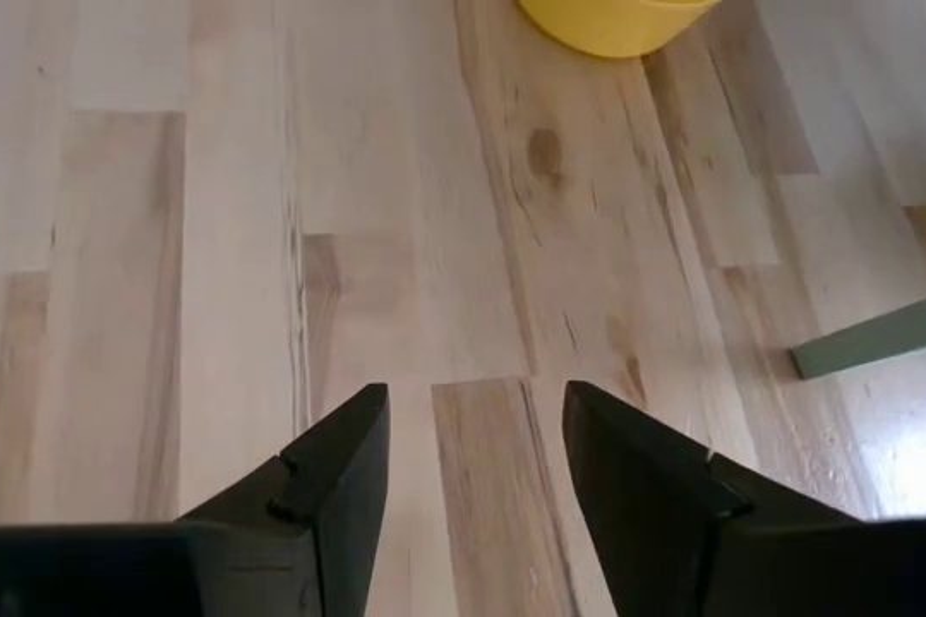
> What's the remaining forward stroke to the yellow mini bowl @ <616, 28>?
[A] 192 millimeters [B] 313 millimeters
A
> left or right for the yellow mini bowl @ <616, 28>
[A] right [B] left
A
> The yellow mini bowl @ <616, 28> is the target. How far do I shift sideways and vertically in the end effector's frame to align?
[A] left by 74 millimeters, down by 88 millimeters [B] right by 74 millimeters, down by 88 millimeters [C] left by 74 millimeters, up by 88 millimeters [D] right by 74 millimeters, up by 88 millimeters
D
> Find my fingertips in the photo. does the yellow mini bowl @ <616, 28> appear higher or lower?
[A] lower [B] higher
B
